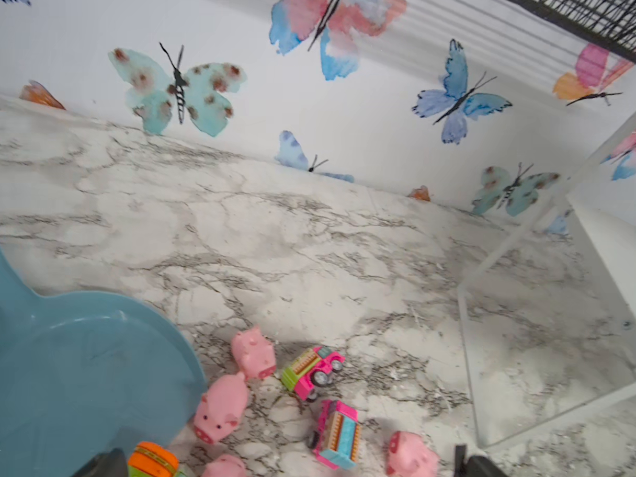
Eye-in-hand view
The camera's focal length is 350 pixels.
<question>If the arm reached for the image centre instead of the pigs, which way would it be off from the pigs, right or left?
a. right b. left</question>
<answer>a. right</answer>
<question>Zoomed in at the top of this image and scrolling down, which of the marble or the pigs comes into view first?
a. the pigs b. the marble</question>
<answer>b. the marble</answer>
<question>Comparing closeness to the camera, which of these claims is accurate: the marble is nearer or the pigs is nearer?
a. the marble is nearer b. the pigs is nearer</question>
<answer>b. the pigs is nearer</answer>
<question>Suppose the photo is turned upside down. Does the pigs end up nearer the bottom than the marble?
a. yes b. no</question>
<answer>b. no</answer>
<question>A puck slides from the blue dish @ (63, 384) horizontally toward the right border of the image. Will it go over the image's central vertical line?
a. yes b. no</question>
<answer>a. yes</answer>
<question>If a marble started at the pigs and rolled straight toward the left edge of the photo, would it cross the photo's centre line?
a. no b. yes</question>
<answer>a. no</answer>
